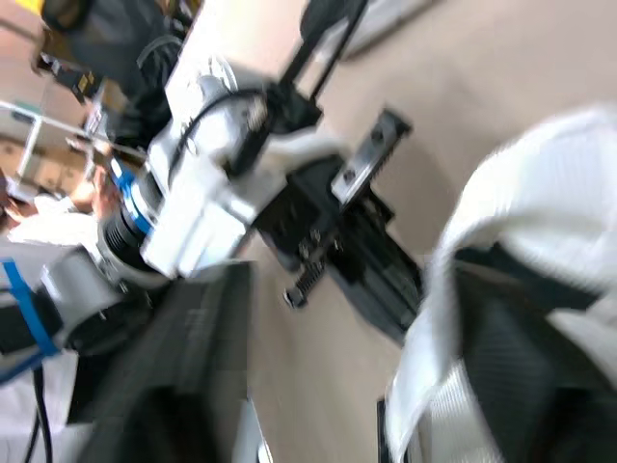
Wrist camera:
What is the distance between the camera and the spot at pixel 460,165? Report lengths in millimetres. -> 201 mm or so.
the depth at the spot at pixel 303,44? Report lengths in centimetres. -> Its depth is about 12.8 cm.
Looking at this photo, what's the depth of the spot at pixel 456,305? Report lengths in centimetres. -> Depth: 8.3 cm.
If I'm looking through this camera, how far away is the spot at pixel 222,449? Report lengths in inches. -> I'd say 2.5 in.
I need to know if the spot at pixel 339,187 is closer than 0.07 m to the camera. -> Nope.
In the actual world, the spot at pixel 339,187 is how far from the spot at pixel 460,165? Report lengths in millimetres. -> Estimated: 77 mm.
